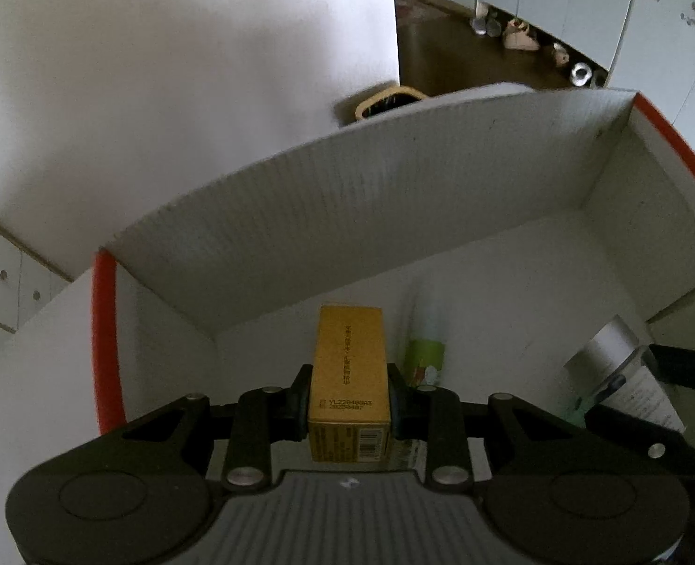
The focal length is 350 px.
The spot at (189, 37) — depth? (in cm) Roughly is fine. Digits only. 58
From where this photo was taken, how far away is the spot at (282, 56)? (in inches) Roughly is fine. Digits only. 30
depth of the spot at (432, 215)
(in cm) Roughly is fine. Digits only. 17
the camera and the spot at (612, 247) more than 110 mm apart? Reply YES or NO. YES
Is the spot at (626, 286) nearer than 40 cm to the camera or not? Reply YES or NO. YES
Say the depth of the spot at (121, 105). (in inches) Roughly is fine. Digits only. 24
